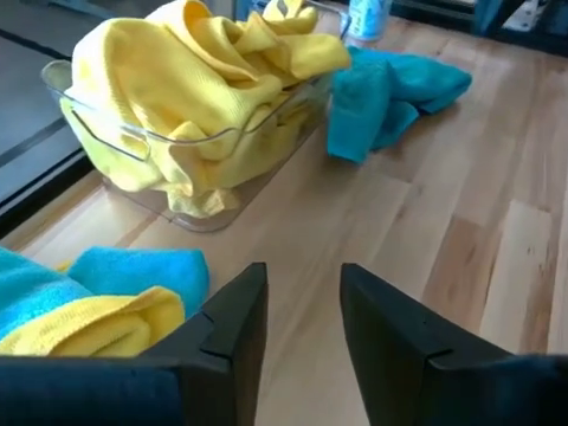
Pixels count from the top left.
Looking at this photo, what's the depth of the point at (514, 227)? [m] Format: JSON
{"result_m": 0.341}
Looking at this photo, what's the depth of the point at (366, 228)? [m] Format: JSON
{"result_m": 0.335}
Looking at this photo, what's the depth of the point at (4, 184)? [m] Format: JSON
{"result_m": 1.515}
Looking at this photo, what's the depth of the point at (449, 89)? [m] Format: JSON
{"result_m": 0.443}
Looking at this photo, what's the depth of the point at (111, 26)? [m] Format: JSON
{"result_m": 0.254}
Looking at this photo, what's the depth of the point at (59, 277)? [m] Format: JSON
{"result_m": 0.249}
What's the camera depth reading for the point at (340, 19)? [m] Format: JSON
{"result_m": 0.618}
